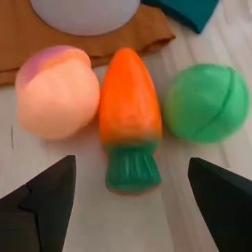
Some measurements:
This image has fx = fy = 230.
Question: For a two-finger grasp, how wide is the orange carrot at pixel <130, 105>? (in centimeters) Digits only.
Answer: 4

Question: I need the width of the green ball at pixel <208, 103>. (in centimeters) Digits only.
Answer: 5

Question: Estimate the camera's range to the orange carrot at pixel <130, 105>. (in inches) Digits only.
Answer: 5

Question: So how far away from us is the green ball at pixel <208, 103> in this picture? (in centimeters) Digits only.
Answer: 12

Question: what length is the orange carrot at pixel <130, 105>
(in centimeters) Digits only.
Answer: 9

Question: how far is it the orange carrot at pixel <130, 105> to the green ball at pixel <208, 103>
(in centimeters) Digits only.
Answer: 4

